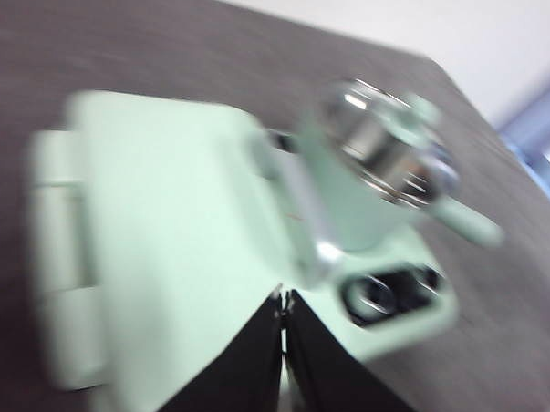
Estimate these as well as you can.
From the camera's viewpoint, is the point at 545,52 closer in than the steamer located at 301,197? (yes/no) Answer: No
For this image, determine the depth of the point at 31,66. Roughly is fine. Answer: 432mm
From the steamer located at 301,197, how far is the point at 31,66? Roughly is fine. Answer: 327mm
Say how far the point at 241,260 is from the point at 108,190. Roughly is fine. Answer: 101mm
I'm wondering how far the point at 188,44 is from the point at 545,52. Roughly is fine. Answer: 1295mm
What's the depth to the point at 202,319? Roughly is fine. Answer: 255mm
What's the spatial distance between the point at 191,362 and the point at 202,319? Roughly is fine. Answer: 26mm
